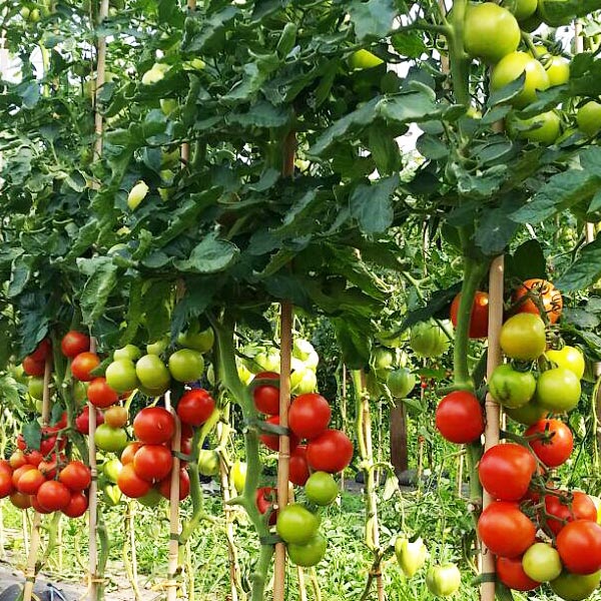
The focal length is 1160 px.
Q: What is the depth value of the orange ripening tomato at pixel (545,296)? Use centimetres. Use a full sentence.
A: The orange ripening tomato at pixel (545,296) appears at a camera distance of 164.3 cm.
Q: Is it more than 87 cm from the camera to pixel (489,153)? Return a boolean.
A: True
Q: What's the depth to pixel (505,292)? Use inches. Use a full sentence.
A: The estimated depth of pixel (505,292) from the camera is 63.8 in.
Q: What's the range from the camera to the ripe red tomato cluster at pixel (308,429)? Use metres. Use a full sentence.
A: The ripe red tomato cluster at pixel (308,429) appears at a camera distance of 1.810 m.
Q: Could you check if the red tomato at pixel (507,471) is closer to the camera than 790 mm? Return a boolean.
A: False
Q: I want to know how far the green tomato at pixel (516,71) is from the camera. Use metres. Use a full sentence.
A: The camera sees the green tomato at pixel (516,71) at a depth of 1.480 m.
